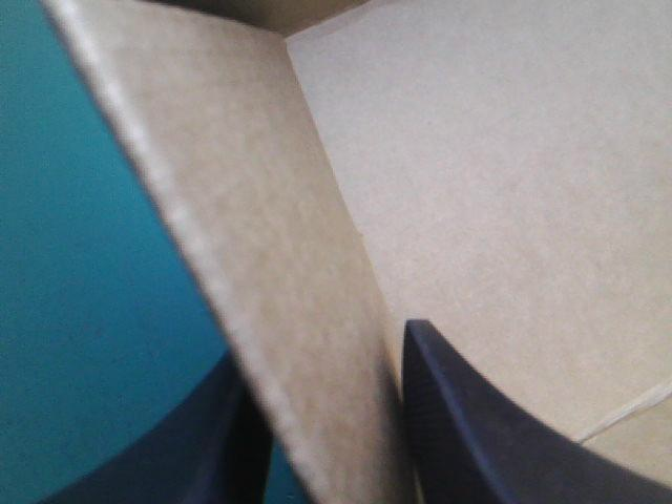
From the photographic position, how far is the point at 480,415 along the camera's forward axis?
0.078 metres

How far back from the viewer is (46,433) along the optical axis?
0.310 m

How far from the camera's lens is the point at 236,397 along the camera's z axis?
8.7 centimetres

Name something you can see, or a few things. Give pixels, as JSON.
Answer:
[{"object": "cover", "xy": [257, 210]}]

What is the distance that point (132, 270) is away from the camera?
0.323 metres

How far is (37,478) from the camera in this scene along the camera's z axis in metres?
0.306

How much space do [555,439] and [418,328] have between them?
0.136ft

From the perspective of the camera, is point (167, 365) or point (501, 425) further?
point (167, 365)

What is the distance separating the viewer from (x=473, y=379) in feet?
0.292

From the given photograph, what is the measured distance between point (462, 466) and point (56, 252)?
31.8 centimetres

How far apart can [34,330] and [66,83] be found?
0.159 metres

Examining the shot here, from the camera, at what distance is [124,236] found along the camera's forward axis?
0.326 m

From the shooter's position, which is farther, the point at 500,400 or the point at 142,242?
the point at 142,242

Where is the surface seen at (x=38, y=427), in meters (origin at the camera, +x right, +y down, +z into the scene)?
(-0.173, 0.120, 0.310)

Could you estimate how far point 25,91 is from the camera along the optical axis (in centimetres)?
34.4

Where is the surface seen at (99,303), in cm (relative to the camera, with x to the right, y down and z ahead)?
(-14.2, 4.8, 32.0)

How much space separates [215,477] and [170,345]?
0.866 feet
